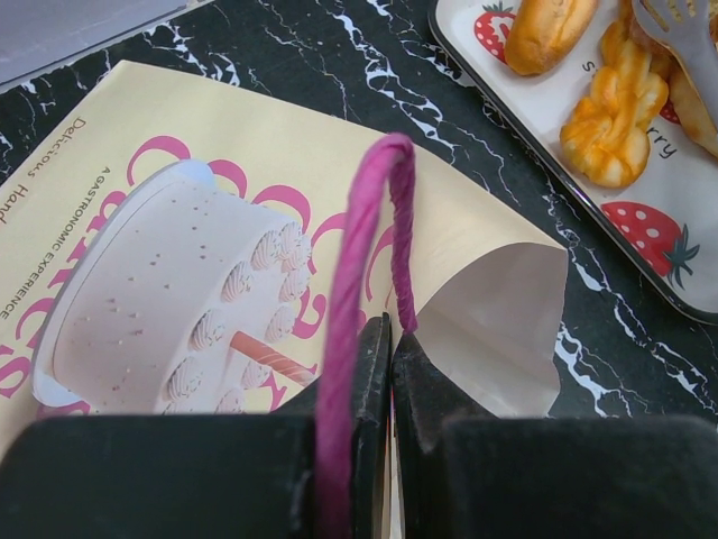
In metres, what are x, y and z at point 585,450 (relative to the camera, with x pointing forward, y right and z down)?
(0.032, 0.015, 0.012)

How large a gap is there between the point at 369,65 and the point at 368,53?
1.2 cm

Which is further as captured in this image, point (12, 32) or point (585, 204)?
point (12, 32)

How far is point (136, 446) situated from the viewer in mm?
35

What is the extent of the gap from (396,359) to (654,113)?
37.3 cm

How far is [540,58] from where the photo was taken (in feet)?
1.210

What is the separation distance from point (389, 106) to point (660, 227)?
0.234 meters

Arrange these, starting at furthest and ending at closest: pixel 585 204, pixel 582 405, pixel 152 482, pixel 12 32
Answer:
pixel 12 32
pixel 585 204
pixel 582 405
pixel 152 482

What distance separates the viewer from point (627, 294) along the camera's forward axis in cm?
35.0

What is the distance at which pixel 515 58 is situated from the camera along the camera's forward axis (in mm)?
376

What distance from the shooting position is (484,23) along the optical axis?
41.0 cm

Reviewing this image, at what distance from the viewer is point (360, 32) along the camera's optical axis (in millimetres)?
410

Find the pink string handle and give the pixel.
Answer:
(361, 247)

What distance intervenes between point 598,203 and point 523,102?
0.337 ft

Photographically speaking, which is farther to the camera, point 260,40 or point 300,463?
point 260,40

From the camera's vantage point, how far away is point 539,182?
37.4 centimetres

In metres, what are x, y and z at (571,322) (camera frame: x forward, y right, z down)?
(0.343, 0.156, 0.039)

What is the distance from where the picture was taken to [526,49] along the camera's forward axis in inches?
14.42
